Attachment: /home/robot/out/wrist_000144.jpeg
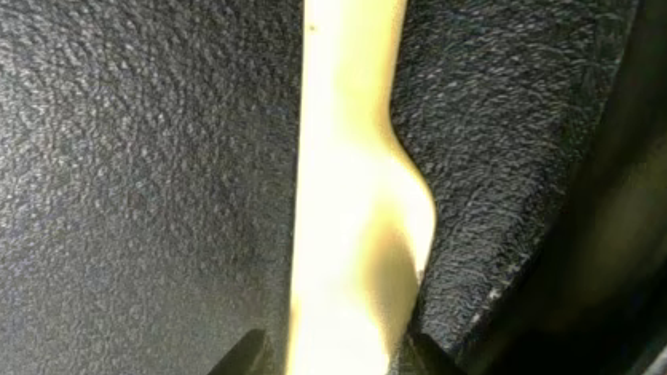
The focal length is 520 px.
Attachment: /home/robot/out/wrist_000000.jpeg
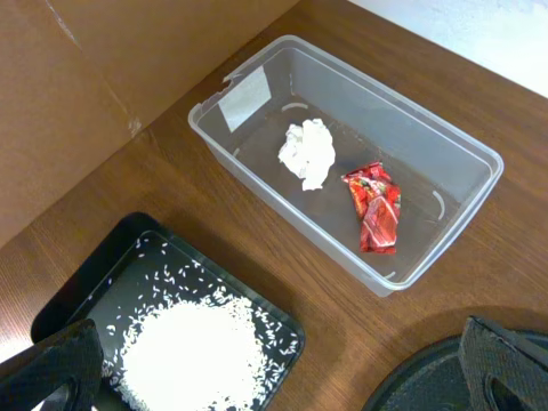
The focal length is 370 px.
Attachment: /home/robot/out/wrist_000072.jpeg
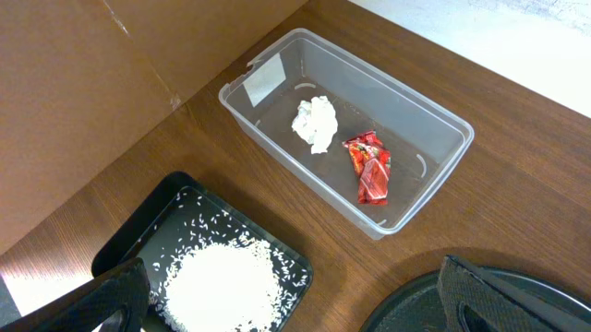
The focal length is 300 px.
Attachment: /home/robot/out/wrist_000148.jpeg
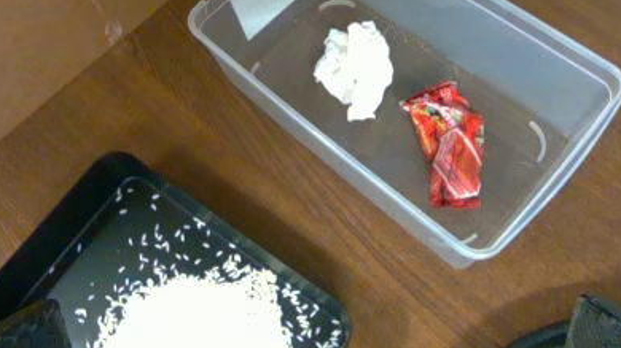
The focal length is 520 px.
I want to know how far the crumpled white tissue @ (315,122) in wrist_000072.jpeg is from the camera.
~48.4 cm

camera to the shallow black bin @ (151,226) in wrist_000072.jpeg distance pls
~45.9 cm

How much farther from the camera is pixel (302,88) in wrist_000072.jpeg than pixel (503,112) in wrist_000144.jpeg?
47.5 cm

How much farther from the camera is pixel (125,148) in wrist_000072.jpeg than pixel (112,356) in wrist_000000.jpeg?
10.4 cm

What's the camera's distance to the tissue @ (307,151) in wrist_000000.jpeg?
~48.3 cm

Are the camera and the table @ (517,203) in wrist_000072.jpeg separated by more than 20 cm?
Yep

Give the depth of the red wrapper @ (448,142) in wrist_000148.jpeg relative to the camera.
~43.1 cm

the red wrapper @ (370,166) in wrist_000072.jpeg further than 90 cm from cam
Nope

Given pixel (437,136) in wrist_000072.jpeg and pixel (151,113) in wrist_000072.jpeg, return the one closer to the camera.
Pixel (437,136) in wrist_000072.jpeg

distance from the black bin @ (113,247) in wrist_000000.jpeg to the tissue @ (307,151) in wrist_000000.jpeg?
~27.0 cm

